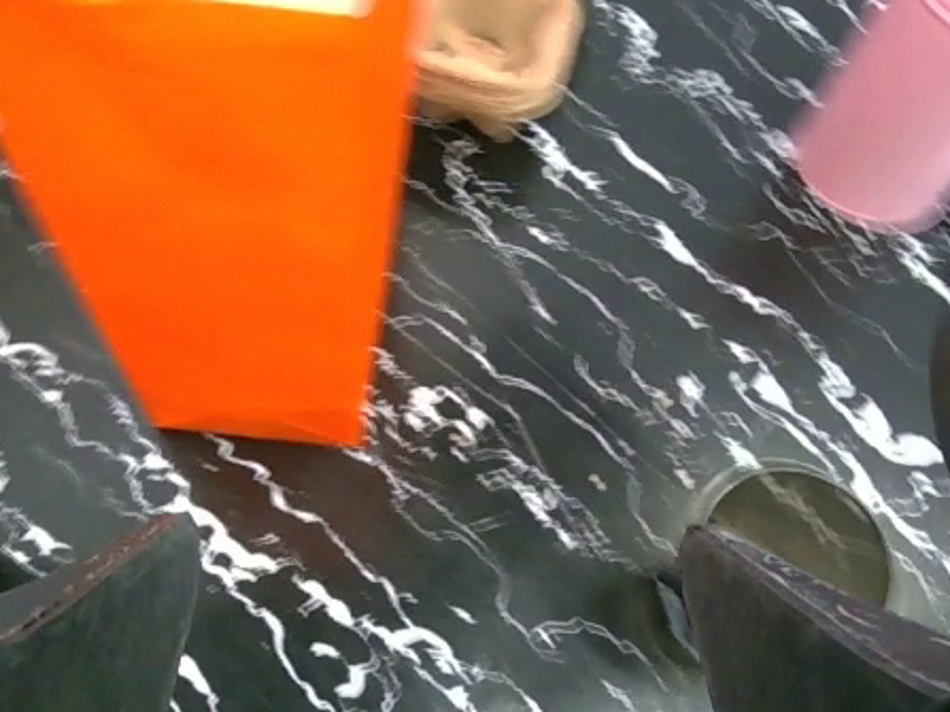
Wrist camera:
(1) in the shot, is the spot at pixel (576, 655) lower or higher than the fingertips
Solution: The spot at pixel (576, 655) is lower in the shot.
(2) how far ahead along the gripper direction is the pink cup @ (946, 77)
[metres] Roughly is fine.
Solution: The pink cup @ (946, 77) is 0.35 metres ahead.
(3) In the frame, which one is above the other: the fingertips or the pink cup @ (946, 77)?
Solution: In the frame, the pink cup @ (946, 77) is above the fingertips.
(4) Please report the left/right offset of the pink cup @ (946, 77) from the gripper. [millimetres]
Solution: From here, 262 millimetres right.
